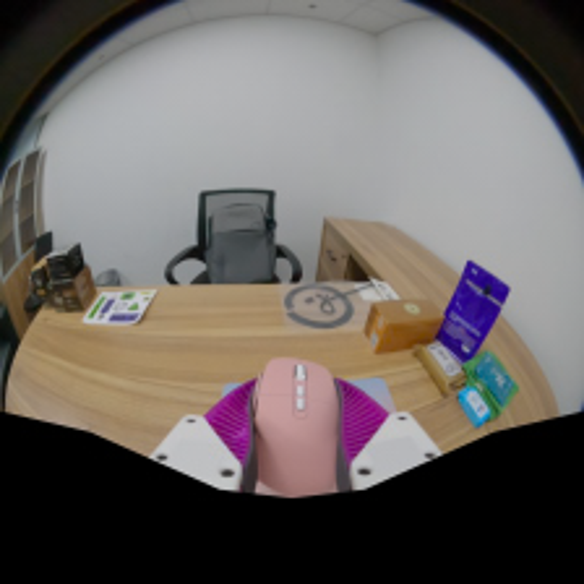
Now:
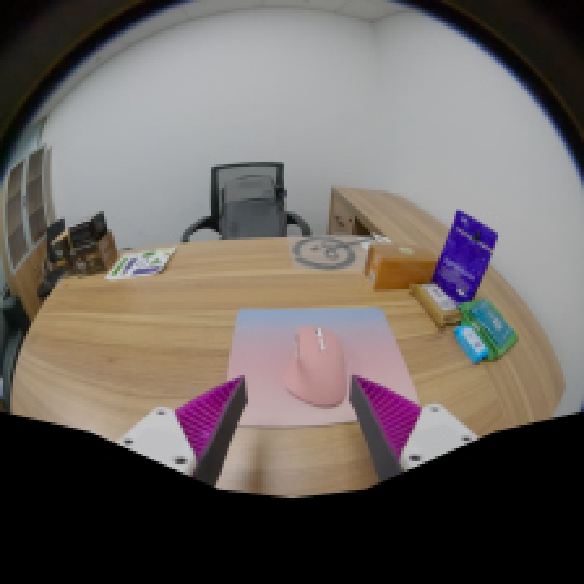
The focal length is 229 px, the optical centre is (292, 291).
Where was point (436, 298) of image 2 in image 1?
[442, 361]
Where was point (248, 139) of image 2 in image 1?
[239, 163]
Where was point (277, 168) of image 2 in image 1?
[268, 196]
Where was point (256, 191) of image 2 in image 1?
[245, 222]
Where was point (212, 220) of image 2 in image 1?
[198, 249]
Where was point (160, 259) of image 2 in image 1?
[139, 304]
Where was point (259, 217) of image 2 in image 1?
[247, 251]
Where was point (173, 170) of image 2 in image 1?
[161, 192]
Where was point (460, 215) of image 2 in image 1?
[470, 265]
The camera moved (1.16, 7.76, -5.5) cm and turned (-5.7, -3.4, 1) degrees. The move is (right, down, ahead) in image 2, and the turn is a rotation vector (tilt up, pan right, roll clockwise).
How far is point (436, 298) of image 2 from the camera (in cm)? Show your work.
In image 1: (442, 361)
Lens distortion: too large to triangulate
Estimated depth ≈ 38.6 cm
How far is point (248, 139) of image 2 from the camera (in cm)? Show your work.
In image 1: (239, 163)
Lens distortion: too large to triangulate
Estimated depth ≈ 133.2 cm
